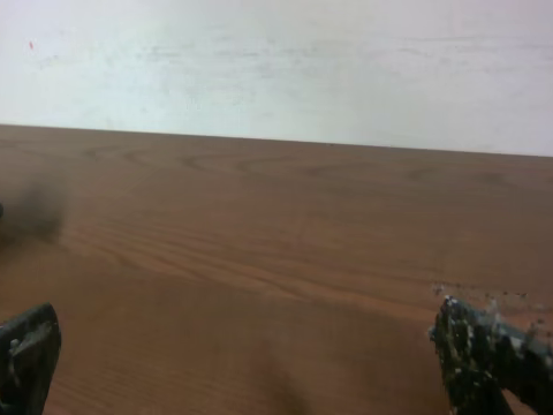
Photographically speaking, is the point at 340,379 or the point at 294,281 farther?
the point at 294,281

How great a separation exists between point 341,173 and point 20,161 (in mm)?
531

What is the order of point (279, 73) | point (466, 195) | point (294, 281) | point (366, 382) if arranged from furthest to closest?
point (279, 73), point (466, 195), point (294, 281), point (366, 382)

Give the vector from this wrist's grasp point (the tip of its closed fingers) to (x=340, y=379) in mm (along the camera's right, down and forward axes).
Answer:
(53, 85, 170)

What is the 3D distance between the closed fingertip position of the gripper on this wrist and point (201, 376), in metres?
0.198

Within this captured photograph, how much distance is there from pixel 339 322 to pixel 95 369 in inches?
7.56

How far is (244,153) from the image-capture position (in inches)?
23.03

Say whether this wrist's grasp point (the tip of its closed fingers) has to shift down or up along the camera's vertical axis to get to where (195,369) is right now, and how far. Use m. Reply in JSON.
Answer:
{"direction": "down", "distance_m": 0.085}

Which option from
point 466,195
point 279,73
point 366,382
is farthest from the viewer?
point 279,73

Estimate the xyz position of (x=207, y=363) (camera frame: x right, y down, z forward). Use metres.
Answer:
(-0.051, 0.116, 0.274)

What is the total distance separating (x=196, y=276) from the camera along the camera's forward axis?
353 mm

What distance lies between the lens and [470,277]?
0.347 m

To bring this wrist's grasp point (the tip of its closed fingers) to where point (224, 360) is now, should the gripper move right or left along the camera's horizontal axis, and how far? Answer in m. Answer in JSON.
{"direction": "left", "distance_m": 0.030}

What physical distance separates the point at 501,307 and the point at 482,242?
86 mm

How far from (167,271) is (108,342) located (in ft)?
0.289

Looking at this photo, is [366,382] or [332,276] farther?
[332,276]

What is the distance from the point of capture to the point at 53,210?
0.461 meters

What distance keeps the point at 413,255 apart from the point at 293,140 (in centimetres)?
31.6

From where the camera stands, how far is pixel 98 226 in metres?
0.427

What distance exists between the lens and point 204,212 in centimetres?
44.6

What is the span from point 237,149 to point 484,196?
13.65 inches

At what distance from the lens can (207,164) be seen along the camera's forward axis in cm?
55.7

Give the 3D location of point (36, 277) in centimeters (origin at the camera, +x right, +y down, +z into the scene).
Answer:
(-24.3, 7.1, 35.5)

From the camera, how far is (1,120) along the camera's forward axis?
2.581 ft

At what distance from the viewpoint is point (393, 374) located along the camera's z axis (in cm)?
26.8

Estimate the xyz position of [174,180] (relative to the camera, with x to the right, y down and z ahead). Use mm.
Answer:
(-145, -38, 518)
